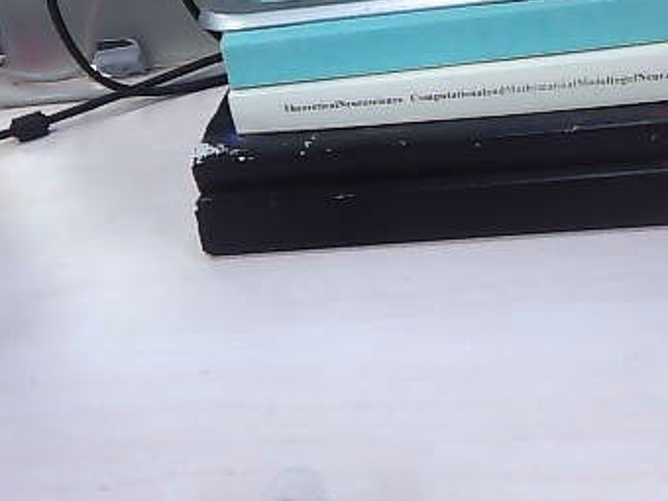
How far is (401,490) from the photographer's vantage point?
30.1 cm

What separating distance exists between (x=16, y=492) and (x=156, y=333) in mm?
89

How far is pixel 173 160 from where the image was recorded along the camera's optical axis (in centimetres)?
54.7

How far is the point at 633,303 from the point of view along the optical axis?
358mm

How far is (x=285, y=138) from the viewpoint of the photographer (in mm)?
433

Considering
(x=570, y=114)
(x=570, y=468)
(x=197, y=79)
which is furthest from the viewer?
(x=197, y=79)

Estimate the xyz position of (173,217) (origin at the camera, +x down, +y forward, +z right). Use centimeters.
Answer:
(-1.8, 48.6, -8.5)

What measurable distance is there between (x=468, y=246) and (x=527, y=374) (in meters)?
0.09

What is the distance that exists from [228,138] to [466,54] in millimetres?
124

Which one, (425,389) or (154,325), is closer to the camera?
(425,389)

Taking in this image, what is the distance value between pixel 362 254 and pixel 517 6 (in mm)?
136

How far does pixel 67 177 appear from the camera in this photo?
1.804 ft

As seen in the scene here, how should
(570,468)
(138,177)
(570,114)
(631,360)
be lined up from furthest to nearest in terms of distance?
1. (138,177)
2. (570,114)
3. (631,360)
4. (570,468)

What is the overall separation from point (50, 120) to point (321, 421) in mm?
372

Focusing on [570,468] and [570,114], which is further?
[570,114]

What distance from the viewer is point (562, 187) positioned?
396 mm

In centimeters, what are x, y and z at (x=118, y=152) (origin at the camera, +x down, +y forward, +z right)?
(-6.2, 56.9, -13.5)

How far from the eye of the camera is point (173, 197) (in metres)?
0.50

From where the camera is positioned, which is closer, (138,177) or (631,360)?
(631,360)

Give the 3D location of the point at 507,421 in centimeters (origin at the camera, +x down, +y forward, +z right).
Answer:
(6.0, 31.7, 6.1)

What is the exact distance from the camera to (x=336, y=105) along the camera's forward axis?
1.403 feet

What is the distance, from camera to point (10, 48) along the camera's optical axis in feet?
2.29

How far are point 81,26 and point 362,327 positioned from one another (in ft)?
1.36
